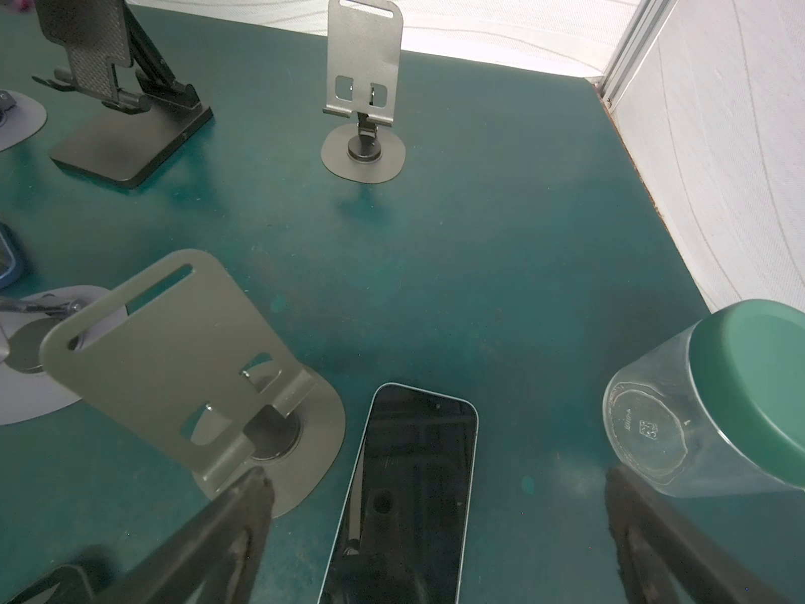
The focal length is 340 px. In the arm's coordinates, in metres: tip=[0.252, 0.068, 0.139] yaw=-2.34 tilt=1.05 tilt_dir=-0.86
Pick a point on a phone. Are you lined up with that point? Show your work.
Phone: at (397, 552)
Going straight down, the gripper lands at: (400, 508)
Offset right in the picture ≈ 0.000 m
Offset up in the picture ≈ -0.020 m
Picture right, in the arm's axes = (cos(yaw), sin(yaw)) = (cos(-2.34), sin(-2.34)) = (-0.696, -0.718)
Picture up, in the arm's axes = (-sin(yaw), cos(yaw)) = (0.718, -0.696)
Move = offset right × picture right + offset up × picture up = 0.000 × (-0.696, -0.718) + (-0.020) × (0.718, -0.696) = (-0.014, 0.014) m
Target = tip + move = (0.252, 0.068) + (-0.014, 0.014) = (0.238, 0.082) m
Length of the move = √((-0.014)² + 0.014²) = 0.01980 m
Lined up (within 0.02 m)? 0.01980 < 0.02, so yes
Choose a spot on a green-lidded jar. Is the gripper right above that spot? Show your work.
Green-lidded jar: at (749, 407)
Going straight down, the gripper lands at: (400, 508)
Offset right in the picture ≈ 0.145 m
Offset up in the picture ≈ 0.030 m
Picture right, in the arm's axes = (cos(yaw), sin(yaw)) = (cos(-2.34), sin(-2.34)) = (-0.696, -0.718)
Picture up, in the arm's axes = (-sin(yaw), cos(yaw)) = (0.718, -0.696)
Move = offset right × picture right + offset up × picture up = 0.145 × (-0.696, -0.718) + 0.030 × (0.718, -0.696) = (-0.079, -0.125) m
Target = tip + move = (0.252, 0.068) + (-0.079, -0.125) = (0.173, -0.057) m
Length of the move = √((-0.079)² + (-0.125)²) = 0.148 m
Lined up (within 0.02 m)? 0.148 ≥ 0.02, so no
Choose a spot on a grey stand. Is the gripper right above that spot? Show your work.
Grey stand: at (159, 374)
Going straight down, the gripper lands at: (400, 508)
Offset right in the picture ≈ -0.100 m
Offset up in the picture ≈ 0.037 m
Picture right, in the arm's axes = (cos(yaw), sin(yaw)) = (cos(-2.34), sin(-2.34)) = (-0.696, -0.718)
Picture up, in the arm's axes = (-sin(yaw), cos(yaw)) = (0.718, -0.696)
Move = offset right × picture right + offset up × picture up = -0.100 × (-0.696, -0.718) + 0.037 × (0.718, -0.696) = (0.096, 0.046) m
Target = tip + move = (0.252, 0.068) + (0.096, 0.046) = (0.348, 0.114) m
Length of the move = √(0.096² + 0.046²) = 0.106 m
Lined up (within 0.02 m)? 0.106 ≥ 0.02, so no
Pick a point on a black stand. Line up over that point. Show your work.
Black stand: at (118, 147)
Going straight down, the gripper lands at: (400, 508)
Offset right in the picture ≈ -0.253 m
Offset up in the picture ≈ 0.249 m
Picture right, in the arm's axes = (cos(yaw), sin(yaw)) = (cos(-2.34), sin(-2.34)) = (-0.696, -0.718)
Picture up, in the arm's axes = (-sin(yaw), cos(yaw)) = (0.718, -0.696)
Move = offset right × picture right + offset up × picture up = -0.253 × (-0.696, -0.718) + 0.249 × (0.718, -0.696) = (0.355, 0.008) m
Target = tip + move = (0.252, 0.068) + (0.355, 0.008) = (0.607, 0.076) m
Length of the move = √(0.355² + 0.008²) = 0.355 m
Lined up to begin with (within 0.02 m)? 0.355 ≥ 0.02, so no
